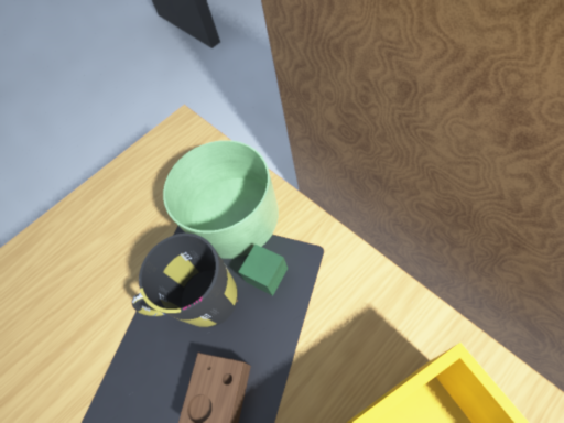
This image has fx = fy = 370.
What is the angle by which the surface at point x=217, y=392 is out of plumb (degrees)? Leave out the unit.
90
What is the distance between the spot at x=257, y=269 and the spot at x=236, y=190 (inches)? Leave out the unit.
6
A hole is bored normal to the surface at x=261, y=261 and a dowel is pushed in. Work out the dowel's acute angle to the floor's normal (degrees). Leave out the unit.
0
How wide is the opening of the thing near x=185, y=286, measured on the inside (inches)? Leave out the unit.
3
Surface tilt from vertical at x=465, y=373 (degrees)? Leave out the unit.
0
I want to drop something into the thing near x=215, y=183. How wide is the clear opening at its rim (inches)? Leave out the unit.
6
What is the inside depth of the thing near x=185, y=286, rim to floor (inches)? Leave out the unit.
4
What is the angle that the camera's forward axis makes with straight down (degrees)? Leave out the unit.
30
